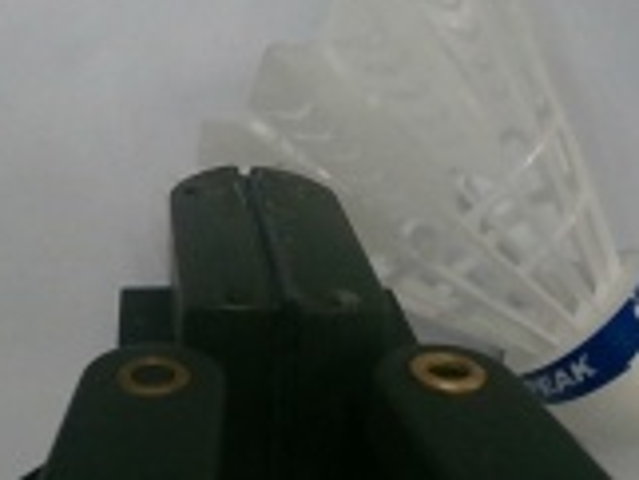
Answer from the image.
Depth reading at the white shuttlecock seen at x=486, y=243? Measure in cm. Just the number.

12

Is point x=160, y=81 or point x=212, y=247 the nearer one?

point x=212, y=247

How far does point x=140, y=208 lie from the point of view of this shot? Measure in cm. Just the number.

15

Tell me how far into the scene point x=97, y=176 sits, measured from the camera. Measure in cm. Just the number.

16

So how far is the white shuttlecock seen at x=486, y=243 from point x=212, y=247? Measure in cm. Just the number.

4

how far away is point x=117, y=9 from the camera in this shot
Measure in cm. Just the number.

17

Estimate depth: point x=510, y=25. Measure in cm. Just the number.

16

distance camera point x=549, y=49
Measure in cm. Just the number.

17

